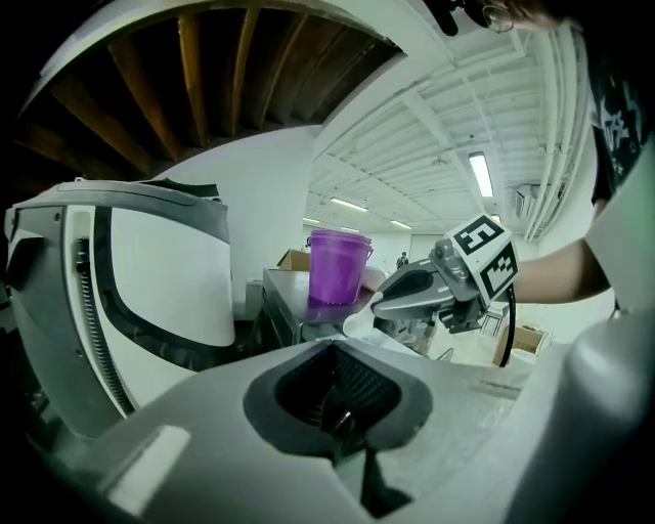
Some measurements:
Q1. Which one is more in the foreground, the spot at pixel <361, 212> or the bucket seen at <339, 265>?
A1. Pretty sure it's the bucket seen at <339, 265>.

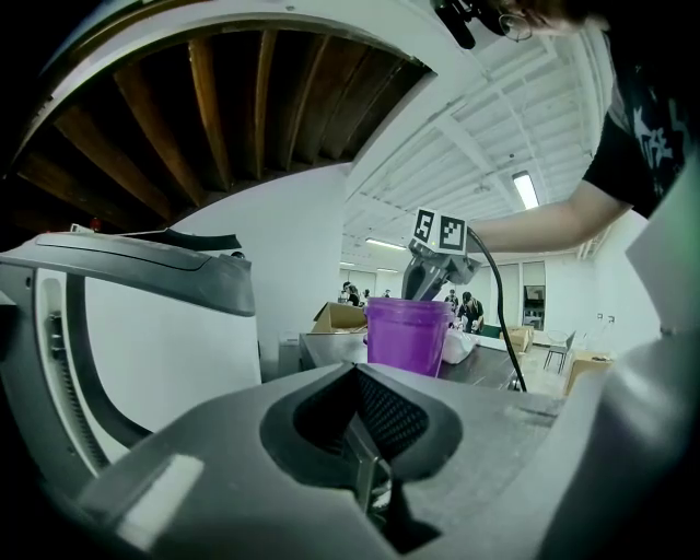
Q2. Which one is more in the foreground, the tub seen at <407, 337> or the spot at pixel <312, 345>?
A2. Pretty sure it's the tub seen at <407, 337>.

